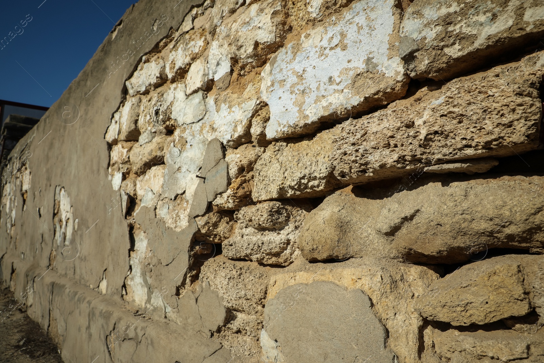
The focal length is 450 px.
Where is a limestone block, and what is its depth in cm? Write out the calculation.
Position in the image: (477, 293)
Edges: (417, 308), (523, 282)
Apparent size = sqrt((523 - 417)^2 + (308 - 282)^2) = 109 px
Actual size: about 24.0 cm
Distance from the camera = focal length * actual size / apparent size = 450 * 24.0 / 109 = 99.1 cm
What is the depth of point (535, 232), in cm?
95.0
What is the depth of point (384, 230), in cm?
114.6
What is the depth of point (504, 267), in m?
0.972
